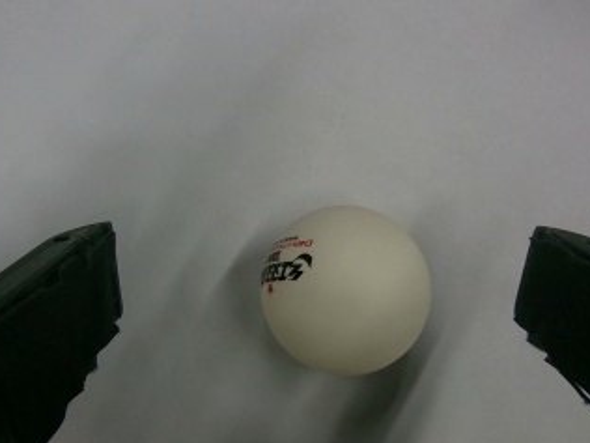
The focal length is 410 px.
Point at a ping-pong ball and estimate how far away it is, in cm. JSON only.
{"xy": [344, 275], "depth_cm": 8.3}
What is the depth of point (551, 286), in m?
0.072
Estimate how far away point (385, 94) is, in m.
0.139
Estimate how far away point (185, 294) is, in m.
0.117
